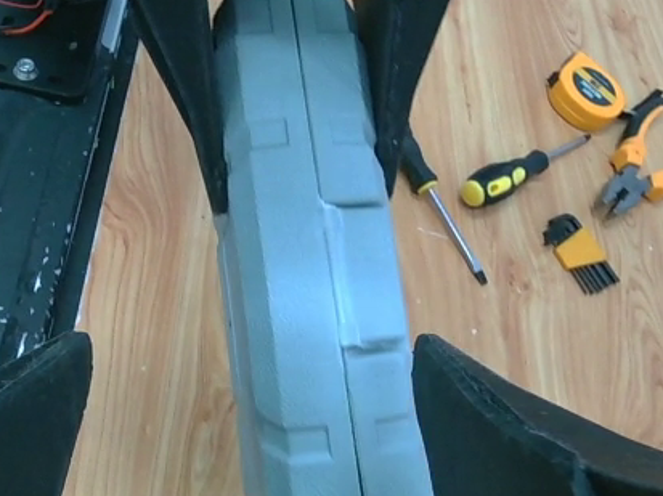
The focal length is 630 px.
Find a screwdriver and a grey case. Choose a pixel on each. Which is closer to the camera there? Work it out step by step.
Screwdriver: at (421, 178), depth ≈ 41.7 cm
Grey case: at (336, 479), depth ≈ 16.6 cm
Compare the depths: 16.6 < 41.7
Answer: grey case
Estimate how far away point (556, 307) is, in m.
0.418
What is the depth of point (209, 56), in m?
0.172
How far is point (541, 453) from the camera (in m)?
0.080
